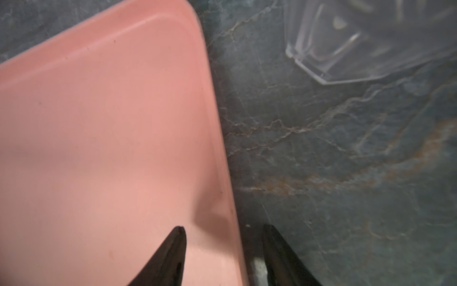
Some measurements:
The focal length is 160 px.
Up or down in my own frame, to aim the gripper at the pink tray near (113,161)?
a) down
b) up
b
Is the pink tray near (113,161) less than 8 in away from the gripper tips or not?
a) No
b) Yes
b
